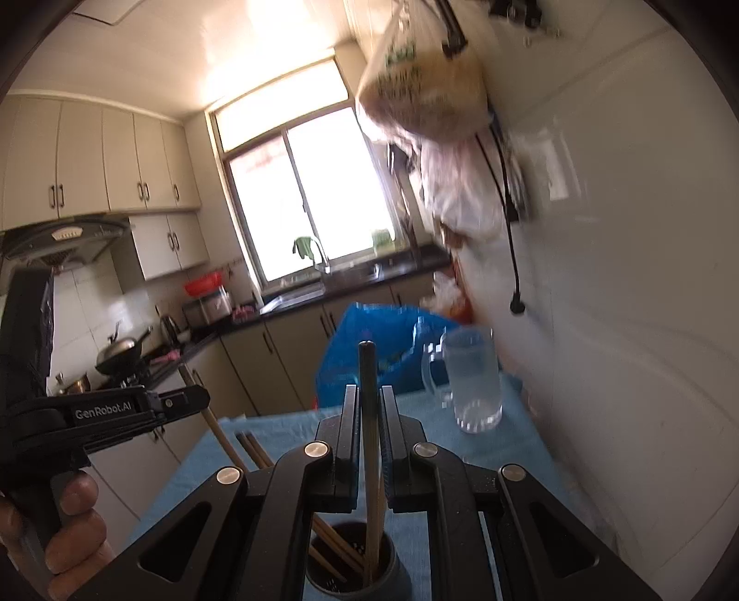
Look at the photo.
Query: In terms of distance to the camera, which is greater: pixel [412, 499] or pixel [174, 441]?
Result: Pixel [174, 441]
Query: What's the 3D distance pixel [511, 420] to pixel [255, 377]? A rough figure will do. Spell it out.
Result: One thousand six hundred twenty-one millimetres
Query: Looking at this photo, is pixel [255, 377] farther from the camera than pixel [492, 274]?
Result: Yes
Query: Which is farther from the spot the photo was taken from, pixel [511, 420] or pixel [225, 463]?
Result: Pixel [225, 463]
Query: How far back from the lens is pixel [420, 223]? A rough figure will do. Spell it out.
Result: One thousand seven hundred thirteen millimetres
